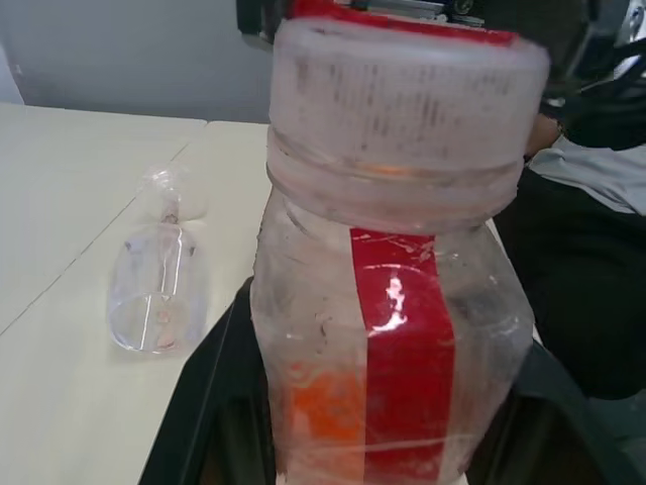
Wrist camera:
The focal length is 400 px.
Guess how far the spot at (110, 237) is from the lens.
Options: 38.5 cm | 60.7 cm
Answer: 38.5 cm
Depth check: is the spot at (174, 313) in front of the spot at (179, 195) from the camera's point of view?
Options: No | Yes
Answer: Yes
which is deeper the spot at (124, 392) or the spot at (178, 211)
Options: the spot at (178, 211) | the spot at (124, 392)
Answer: the spot at (178, 211)
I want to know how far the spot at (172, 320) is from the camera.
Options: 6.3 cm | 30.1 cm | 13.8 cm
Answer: 30.1 cm
